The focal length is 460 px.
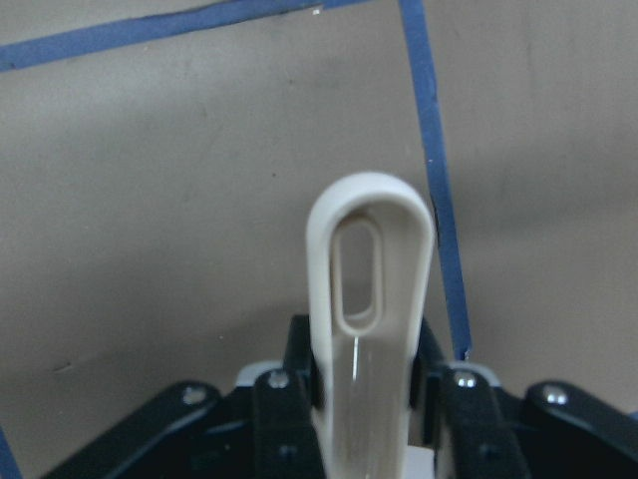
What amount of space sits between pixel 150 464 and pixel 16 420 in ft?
0.612

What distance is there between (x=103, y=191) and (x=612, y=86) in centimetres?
23.9

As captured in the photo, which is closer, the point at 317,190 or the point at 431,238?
the point at 431,238

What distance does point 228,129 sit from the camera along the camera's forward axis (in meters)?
0.208

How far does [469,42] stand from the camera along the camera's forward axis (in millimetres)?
206

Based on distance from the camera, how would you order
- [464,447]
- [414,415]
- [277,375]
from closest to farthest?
[464,447]
[277,375]
[414,415]

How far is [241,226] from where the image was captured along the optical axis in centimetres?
21.5

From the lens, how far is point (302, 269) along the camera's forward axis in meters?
0.221

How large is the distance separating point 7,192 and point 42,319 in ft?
0.199

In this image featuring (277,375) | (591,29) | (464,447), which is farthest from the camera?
(591,29)

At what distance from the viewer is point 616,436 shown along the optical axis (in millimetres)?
92

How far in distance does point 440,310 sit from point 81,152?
184 mm

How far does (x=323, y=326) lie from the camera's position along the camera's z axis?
5.04 inches

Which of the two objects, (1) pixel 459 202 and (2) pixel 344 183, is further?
(1) pixel 459 202

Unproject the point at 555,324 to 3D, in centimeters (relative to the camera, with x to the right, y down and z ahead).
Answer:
(11.7, 4.4, 23.3)

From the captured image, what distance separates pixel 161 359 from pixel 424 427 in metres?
0.144

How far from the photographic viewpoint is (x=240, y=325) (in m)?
0.224

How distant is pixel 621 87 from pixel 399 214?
15.5cm

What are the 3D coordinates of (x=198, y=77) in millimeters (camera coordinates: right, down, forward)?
(-55, -71, 204)

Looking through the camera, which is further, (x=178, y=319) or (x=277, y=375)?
(x=178, y=319)

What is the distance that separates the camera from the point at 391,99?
211mm

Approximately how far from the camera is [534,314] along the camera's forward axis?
231 mm

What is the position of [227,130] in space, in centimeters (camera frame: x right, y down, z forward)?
(-4.3, -4.9, 20.8)
